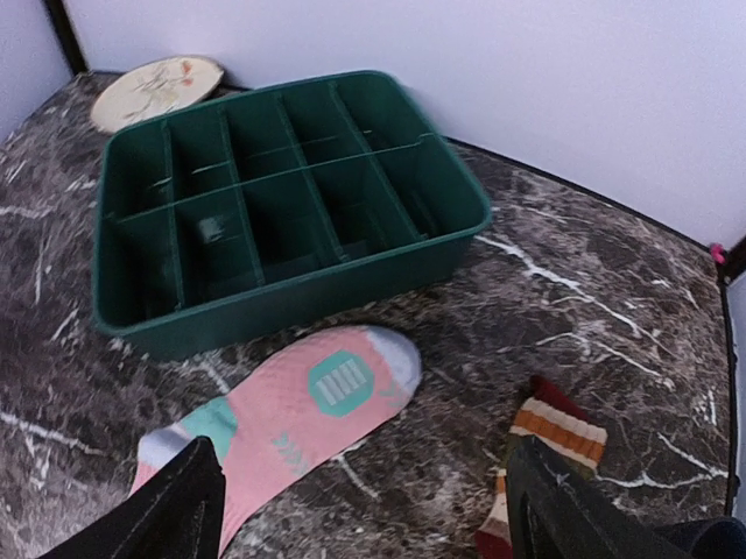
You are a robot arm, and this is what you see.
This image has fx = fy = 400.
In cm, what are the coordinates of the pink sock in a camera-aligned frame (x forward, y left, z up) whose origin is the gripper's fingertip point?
(19.8, 3.0, -3.4)
